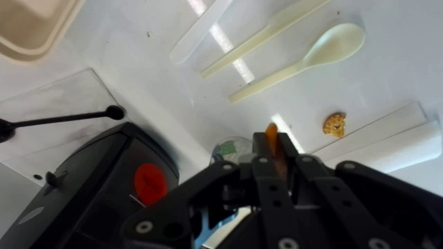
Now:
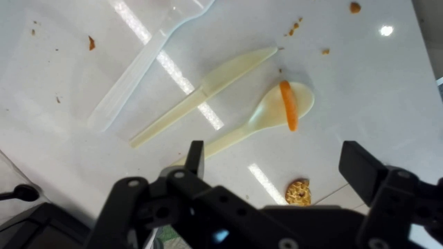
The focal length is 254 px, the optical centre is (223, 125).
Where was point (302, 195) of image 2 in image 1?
[338, 127]
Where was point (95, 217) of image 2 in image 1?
[165, 136]
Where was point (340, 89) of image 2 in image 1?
[388, 32]
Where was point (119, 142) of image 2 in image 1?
[193, 73]
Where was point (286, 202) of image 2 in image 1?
[322, 133]
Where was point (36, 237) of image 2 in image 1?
[129, 144]
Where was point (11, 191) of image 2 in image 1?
[104, 110]
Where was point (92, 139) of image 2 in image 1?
[171, 69]
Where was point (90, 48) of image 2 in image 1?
out of view
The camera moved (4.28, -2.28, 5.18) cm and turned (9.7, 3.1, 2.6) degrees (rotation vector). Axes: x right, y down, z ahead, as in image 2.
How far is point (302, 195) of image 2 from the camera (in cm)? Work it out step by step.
Same point in image 1: (338, 127)
Lens distortion: small
Without the rotation = (338, 127) rotated by (-9.7, -3.1, -2.6) degrees = (324, 165)
Shift in y = 165 − 195 = -30 px
Pixels from centre = 165 − 125 = 40 px
Depth = (focal length × move down − pixels from centre × move ahead) ÷ shift = (254 × (-2.28) − 40 × 5.18) ÷ (-30) = (-579.12 − 207.2) ÷ (-30) = -786.32 ÷ (-30) = 26.2 cm
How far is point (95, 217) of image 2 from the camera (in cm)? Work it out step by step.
Same point in image 1: (165, 136)
Lens distortion: small
Without the rotation = (165, 136) rotated by (-9.7, -3.1, -2.6) degrees = (150, 183)
Shift in x = 150 − 95 = 55 px
Pixels from centre = 150 − 223 = -73 px
Depth = (focal length × move right − pixels from centre × move ahead) ÷ shift = (254 × 4.28 − (-73) × 5.18) ÷ 55 = (1087.12 − (-378.14)) ÷ 55 = 1465.26 ÷ 55 = 26.6 cm
